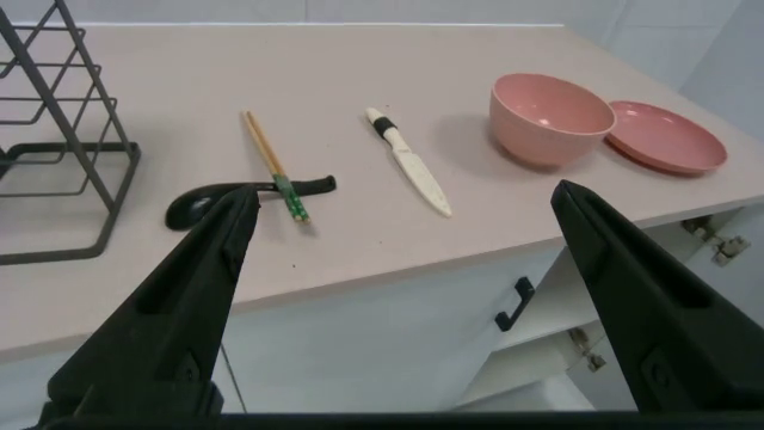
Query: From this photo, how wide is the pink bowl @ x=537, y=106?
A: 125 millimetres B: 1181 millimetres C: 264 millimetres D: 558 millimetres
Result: A
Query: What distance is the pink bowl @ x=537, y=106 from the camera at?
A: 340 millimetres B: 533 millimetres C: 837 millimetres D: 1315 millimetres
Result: B
